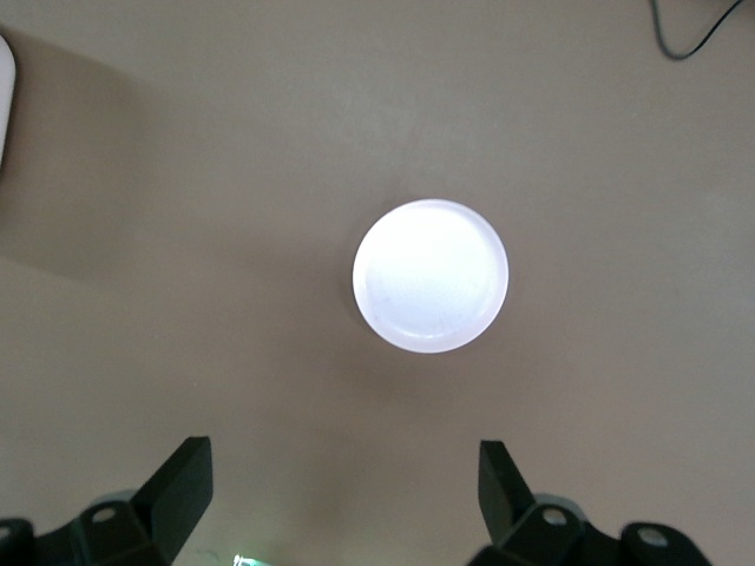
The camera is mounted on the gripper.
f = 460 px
Please give the horizontal and the vertical move that line up the jaws with the pink plate located at 431,275. Reply in plain English.
Answer:
0.077 m right and 0.025 m up in the gripper's frame.
What's the distance to the pink plate located at 431,275 from the camera position? Reply in plain English.
Answer:
The pink plate located at 431,275 sits about 0.560 m away.
